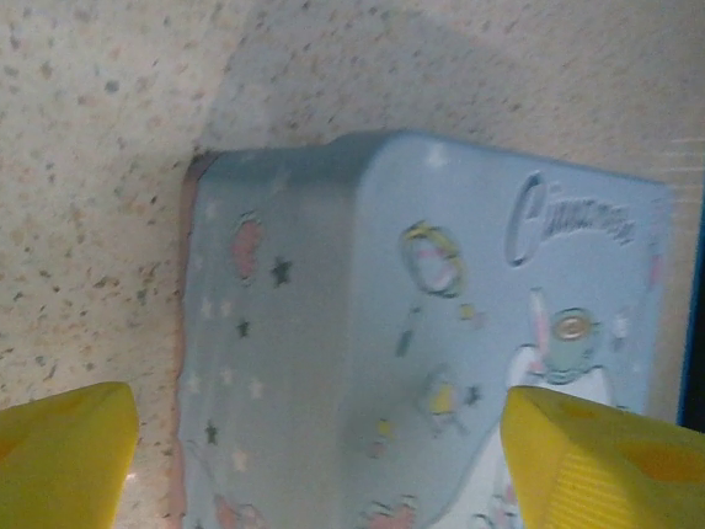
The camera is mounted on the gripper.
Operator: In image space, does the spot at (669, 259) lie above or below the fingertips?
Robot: above
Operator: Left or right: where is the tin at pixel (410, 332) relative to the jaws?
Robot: right
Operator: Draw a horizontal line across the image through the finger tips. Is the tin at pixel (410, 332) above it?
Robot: yes
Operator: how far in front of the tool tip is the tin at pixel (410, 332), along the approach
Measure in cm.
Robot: 0.5 cm
